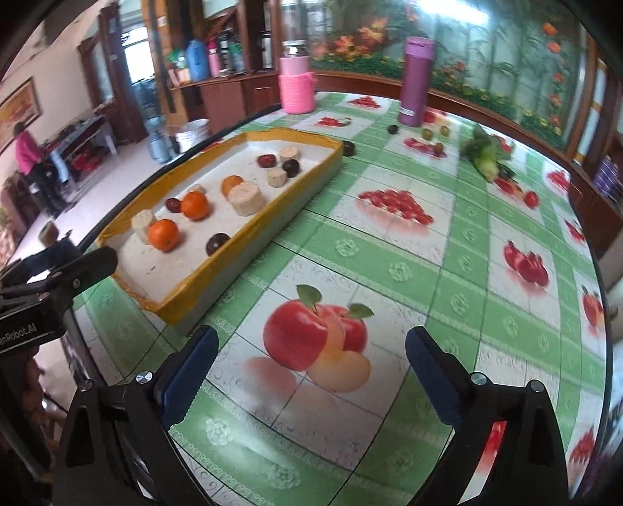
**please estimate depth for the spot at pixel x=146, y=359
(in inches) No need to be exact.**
That's 6 in.

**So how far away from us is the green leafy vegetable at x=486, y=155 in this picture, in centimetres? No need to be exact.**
About 31 cm.

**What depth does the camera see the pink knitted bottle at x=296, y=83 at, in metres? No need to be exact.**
About 0.42 m.

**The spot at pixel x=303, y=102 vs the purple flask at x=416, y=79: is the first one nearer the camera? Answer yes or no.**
No

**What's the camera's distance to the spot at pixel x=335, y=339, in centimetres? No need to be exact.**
It's about 18 cm away.

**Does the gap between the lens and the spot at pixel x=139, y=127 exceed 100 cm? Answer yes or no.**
Yes

